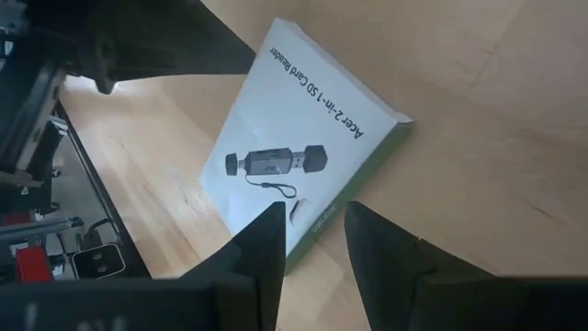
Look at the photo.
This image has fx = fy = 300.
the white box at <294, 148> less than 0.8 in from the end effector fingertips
nope
